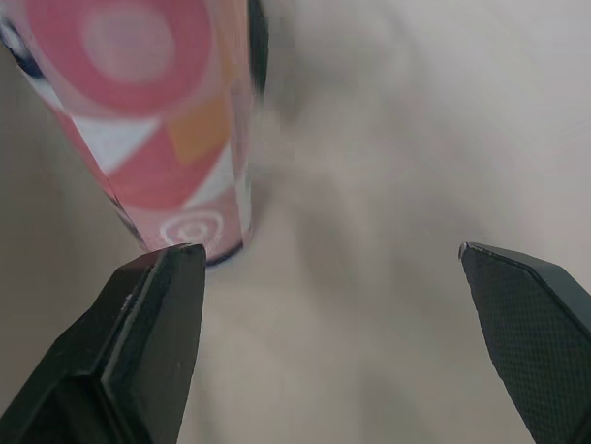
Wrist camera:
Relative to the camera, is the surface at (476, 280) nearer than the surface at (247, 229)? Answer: Yes
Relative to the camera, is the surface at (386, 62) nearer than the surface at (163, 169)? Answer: No
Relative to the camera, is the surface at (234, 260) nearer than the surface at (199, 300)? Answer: No
